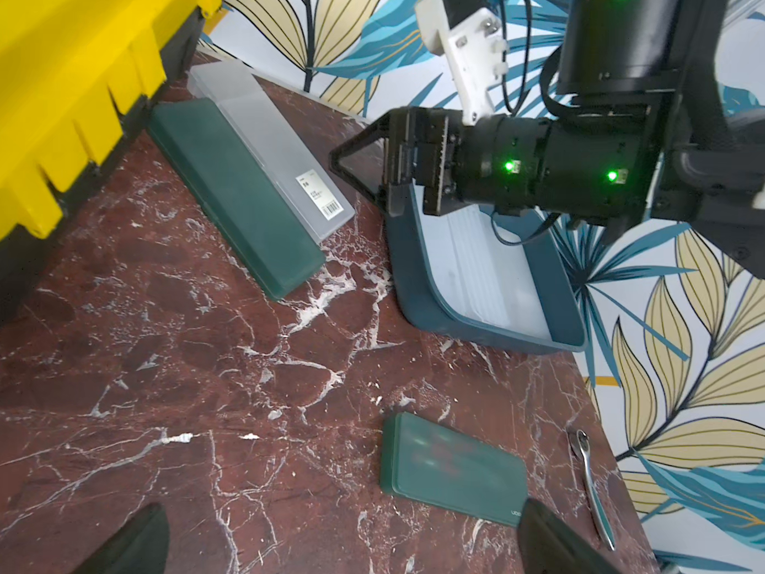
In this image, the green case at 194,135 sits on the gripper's left.
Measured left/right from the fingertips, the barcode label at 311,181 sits 34 mm left.
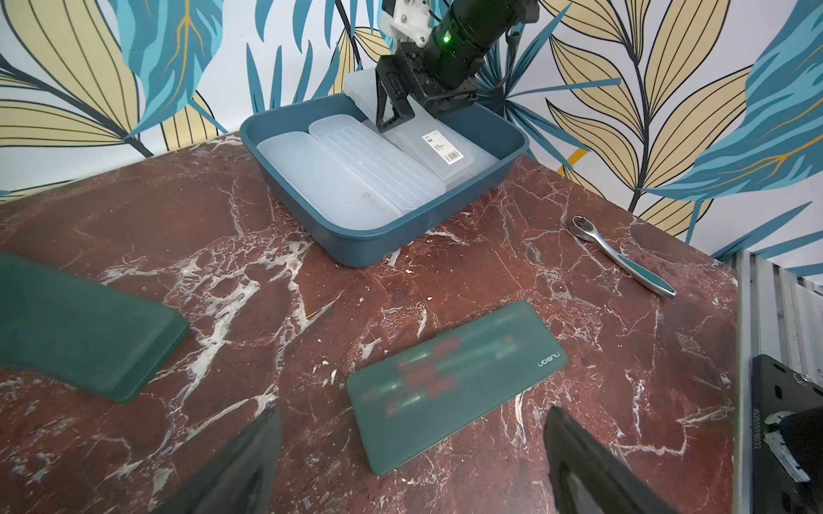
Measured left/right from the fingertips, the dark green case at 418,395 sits 6 mm right.
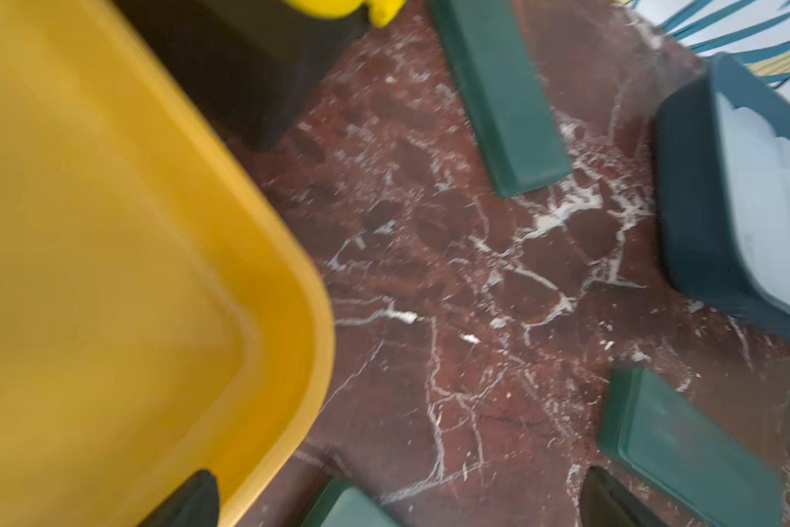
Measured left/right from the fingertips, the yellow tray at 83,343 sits 146 mm left.
